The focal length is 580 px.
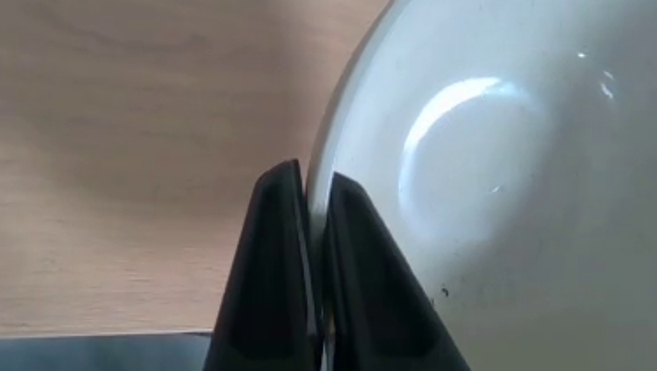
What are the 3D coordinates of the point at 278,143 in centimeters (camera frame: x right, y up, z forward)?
(-2.0, 1.7, 22.7)

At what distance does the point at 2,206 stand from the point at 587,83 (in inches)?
6.96

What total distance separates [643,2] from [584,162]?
0.05 meters

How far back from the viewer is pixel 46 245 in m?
0.17

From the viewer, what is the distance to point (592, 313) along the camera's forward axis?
0.18 metres

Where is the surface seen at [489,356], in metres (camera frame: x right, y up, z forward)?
(0.047, -0.050, 0.172)

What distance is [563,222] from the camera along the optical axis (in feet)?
0.60

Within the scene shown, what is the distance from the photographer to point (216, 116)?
21.3 centimetres

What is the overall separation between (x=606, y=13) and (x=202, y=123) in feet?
0.43

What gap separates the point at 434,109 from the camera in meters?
0.17

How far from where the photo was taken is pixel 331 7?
260 mm

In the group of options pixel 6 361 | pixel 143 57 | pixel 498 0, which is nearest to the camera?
pixel 498 0

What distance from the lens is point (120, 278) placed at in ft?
0.59

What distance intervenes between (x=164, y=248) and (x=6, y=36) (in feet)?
0.28

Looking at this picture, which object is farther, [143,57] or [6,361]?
[6,361]

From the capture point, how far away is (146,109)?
0.647 feet

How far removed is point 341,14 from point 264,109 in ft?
0.22

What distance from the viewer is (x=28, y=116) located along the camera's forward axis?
173 millimetres

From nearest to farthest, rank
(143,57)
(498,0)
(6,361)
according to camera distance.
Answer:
(498,0) < (143,57) < (6,361)

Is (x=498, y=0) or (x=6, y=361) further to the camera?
(x=6, y=361)

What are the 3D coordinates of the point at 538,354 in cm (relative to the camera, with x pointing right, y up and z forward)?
(6.1, -5.0, 17.3)

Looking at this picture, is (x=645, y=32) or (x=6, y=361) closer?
(x=645, y=32)

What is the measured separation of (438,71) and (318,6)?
0.373ft
